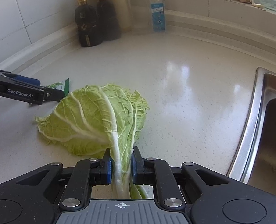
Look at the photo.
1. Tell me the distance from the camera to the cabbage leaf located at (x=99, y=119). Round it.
5 in.
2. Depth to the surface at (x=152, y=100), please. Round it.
9 in.
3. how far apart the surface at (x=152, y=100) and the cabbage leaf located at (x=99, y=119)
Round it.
5 in.
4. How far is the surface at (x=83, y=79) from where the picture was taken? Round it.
12 in.
